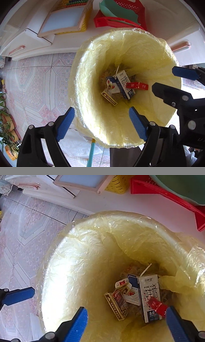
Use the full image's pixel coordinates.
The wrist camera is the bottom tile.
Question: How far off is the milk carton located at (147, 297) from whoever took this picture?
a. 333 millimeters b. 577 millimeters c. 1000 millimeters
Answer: a.

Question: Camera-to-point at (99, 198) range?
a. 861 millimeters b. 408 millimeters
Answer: b.

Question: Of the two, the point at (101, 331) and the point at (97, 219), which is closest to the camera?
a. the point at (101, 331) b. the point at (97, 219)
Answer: b.

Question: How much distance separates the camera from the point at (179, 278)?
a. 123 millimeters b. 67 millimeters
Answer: a.

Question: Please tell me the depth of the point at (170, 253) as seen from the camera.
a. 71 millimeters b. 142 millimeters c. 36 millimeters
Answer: b.

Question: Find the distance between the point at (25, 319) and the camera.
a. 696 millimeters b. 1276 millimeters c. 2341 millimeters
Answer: a.

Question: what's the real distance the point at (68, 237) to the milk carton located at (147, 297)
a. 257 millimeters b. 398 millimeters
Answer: a.

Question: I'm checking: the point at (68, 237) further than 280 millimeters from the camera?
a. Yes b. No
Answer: b.

